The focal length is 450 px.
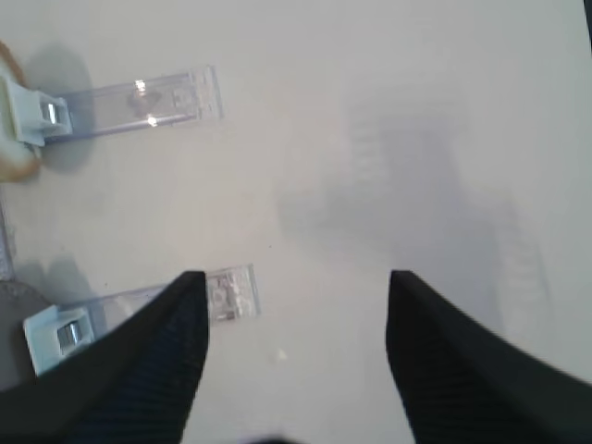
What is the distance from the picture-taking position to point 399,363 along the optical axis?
0.111 m

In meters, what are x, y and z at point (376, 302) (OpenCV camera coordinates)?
(0.058, 0.070, 0.332)

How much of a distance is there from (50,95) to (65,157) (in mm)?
45

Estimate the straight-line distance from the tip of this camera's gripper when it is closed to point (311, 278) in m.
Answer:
0.211

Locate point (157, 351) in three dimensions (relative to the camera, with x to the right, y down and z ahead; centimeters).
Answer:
(-2.6, 2.6, 8.3)

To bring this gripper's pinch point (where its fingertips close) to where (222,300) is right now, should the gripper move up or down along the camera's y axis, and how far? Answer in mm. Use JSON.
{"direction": "down", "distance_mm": 42}

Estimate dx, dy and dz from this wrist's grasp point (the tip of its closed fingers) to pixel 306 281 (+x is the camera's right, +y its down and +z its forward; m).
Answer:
(0.006, 0.029, 0.209)

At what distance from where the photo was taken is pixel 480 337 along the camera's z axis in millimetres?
85

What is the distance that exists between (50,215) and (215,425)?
194mm

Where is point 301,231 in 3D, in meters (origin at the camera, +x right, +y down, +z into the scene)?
(0.002, 0.017, 0.329)

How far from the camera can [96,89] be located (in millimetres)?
323

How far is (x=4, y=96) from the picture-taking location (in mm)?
272

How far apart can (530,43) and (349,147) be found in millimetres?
147

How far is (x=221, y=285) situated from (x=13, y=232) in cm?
15.4

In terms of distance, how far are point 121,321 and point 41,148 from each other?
0.449 feet

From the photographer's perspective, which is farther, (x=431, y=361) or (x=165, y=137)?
(x=165, y=137)

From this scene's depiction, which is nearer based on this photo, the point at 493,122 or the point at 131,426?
the point at 131,426

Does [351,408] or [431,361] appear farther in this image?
[351,408]

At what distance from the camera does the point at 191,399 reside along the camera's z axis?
0.357 feet

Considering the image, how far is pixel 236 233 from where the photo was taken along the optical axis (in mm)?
329

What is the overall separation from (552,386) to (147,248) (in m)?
0.300

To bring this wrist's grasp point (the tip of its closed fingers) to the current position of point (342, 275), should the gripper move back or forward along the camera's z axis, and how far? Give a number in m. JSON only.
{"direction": "forward", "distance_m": 0.209}

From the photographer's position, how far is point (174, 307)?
0.095 metres

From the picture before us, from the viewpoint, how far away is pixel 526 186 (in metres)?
0.328

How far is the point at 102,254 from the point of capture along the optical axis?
0.329 metres
